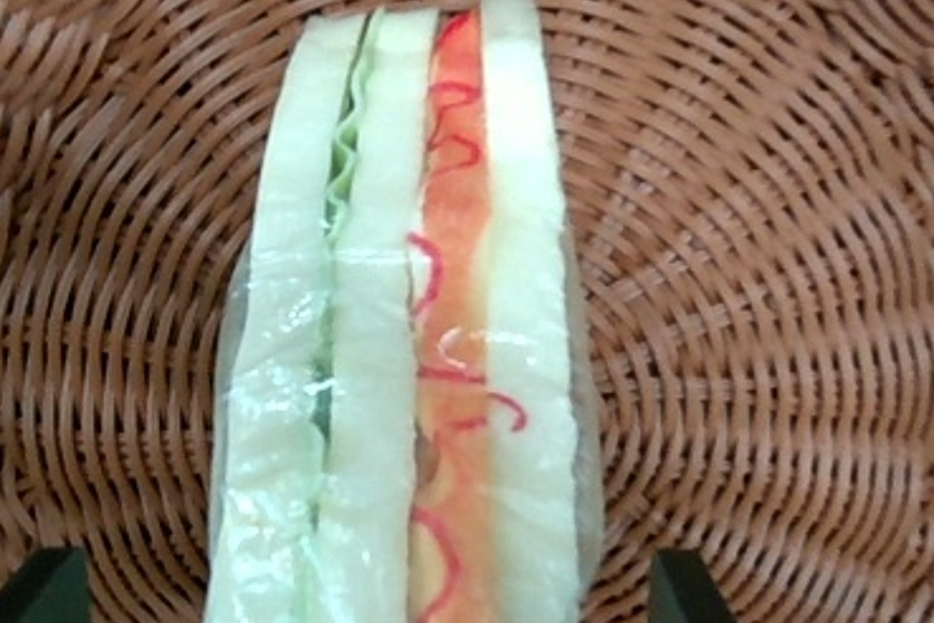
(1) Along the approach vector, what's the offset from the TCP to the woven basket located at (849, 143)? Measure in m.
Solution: 0.059
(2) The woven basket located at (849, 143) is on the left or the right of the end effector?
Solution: right
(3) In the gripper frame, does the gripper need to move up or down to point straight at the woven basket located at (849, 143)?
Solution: up
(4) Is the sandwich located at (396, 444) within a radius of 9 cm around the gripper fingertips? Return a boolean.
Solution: True
